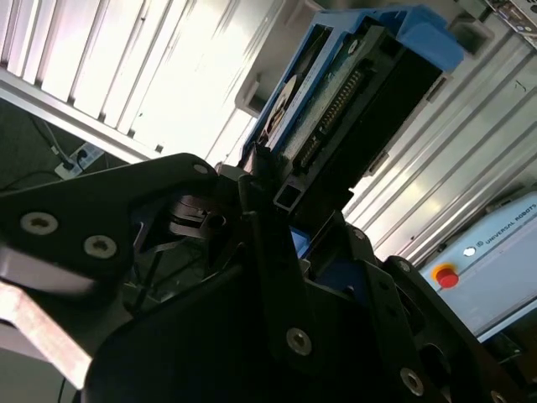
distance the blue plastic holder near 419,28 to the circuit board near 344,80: 2.8 cm.
